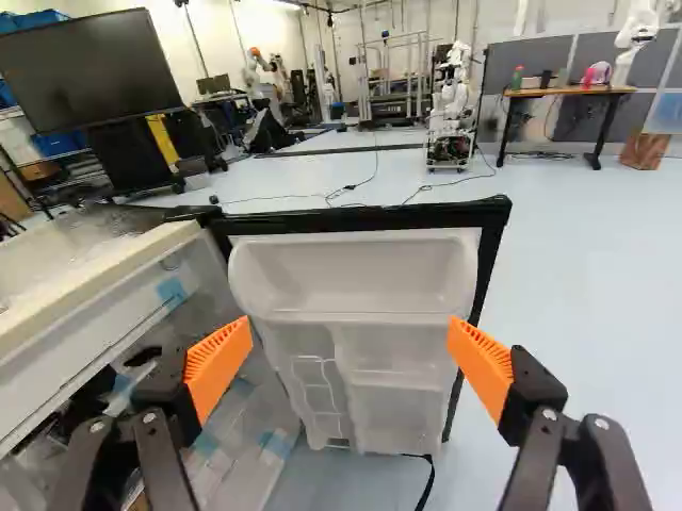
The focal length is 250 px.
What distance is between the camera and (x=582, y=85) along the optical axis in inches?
94.28

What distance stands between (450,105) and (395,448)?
9.704ft

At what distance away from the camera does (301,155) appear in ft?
14.771

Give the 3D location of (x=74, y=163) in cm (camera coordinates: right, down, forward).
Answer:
(-386.0, -141.5, 343.2)

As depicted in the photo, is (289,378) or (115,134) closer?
(289,378)

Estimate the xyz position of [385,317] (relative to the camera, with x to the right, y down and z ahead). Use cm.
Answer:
(5.7, 8.8, 42.7)

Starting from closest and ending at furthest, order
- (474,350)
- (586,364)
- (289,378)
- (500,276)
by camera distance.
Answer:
1. (474,350)
2. (289,378)
3. (586,364)
4. (500,276)

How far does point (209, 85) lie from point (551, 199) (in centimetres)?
688.3

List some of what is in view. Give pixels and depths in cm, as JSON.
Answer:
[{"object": "fridge door", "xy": [368, 275], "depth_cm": 43.2}]

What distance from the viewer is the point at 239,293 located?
42.1cm

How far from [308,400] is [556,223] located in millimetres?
2077

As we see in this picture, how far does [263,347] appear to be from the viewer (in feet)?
1.693

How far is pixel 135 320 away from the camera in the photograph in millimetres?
434

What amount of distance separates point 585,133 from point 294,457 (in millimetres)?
3969

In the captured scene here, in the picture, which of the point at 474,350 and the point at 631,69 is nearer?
the point at 474,350

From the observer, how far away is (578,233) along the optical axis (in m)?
1.688

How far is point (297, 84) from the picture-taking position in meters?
7.484

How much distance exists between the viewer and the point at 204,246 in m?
0.443
